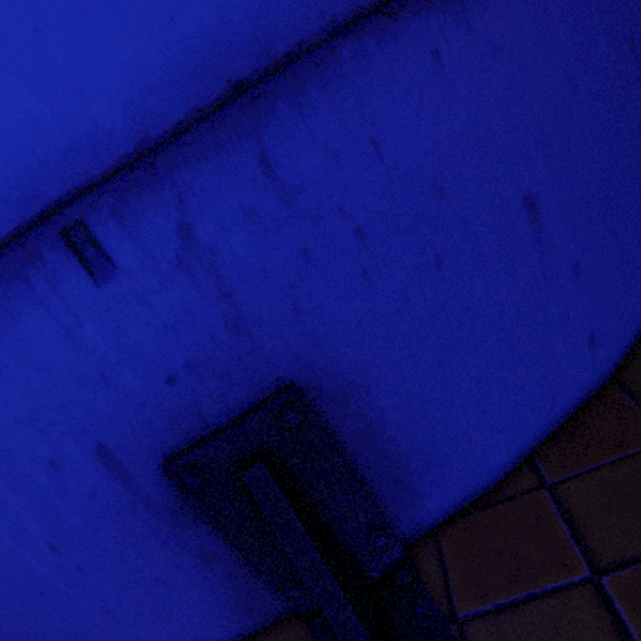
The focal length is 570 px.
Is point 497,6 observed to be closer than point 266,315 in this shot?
No

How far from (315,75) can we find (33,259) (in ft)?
2.92

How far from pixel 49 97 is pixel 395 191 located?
38.0 inches

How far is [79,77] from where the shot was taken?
137cm

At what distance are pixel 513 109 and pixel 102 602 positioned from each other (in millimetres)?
2131

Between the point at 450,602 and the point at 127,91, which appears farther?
the point at 450,602

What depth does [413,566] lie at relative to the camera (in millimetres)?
2187

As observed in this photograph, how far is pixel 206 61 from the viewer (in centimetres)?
144

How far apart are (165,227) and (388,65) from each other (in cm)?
76

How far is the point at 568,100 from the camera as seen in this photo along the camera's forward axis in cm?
195

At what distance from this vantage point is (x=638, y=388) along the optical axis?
2479 millimetres

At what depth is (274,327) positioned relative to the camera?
5.42 ft

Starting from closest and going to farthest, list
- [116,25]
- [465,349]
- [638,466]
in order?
[116,25]
[465,349]
[638,466]

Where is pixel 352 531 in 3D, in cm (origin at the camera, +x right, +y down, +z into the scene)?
(10, 72, 200)

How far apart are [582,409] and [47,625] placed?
2.27 metres

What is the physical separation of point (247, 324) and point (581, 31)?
146 centimetres

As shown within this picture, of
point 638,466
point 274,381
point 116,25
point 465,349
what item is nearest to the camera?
point 116,25

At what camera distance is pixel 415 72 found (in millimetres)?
1661

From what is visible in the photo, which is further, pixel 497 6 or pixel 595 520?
pixel 595 520

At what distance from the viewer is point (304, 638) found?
2149mm

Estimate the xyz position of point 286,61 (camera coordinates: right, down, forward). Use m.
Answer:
(-0.10, -0.68, 1.50)

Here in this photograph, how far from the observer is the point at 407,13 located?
1.62 meters

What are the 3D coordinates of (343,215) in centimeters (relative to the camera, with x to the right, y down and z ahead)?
(6, -30, 164)
